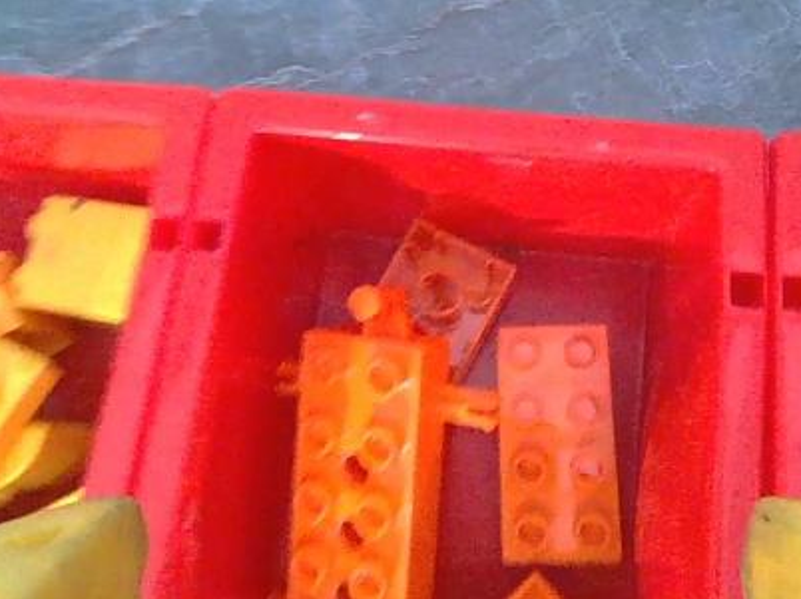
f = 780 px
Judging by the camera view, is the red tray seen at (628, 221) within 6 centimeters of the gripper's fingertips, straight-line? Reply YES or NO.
NO
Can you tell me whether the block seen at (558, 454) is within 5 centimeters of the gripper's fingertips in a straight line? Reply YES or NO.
NO
